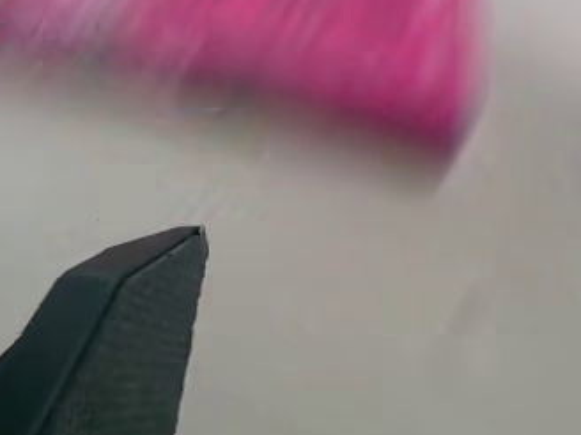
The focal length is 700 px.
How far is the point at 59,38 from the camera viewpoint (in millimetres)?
219

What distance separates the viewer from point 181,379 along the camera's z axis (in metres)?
0.097

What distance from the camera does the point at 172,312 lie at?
92 millimetres

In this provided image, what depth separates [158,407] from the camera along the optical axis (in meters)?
0.088

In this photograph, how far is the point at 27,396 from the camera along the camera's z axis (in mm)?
63

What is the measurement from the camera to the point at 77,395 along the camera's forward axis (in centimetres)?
6.5
